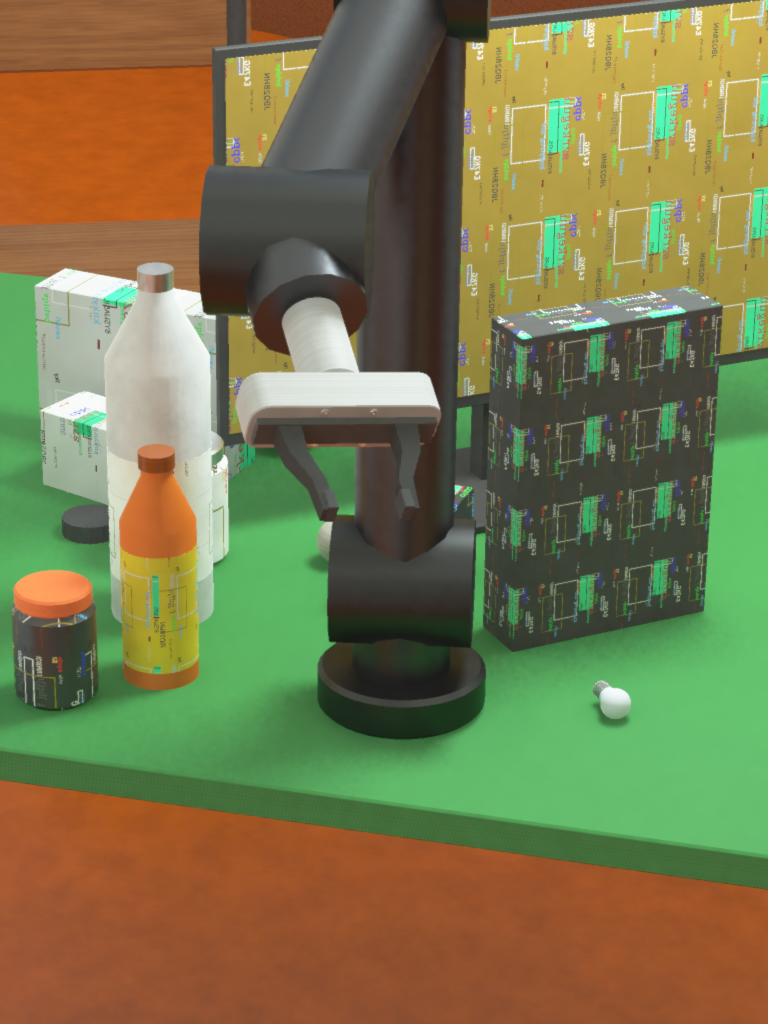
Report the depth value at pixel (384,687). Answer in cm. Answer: 233
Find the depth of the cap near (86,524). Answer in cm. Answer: 265
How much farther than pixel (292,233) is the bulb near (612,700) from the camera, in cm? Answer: 37
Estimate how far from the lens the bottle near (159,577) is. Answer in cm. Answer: 236
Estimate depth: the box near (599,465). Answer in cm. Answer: 243
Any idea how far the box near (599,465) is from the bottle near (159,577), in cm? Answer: 38
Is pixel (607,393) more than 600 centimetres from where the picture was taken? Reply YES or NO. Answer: NO
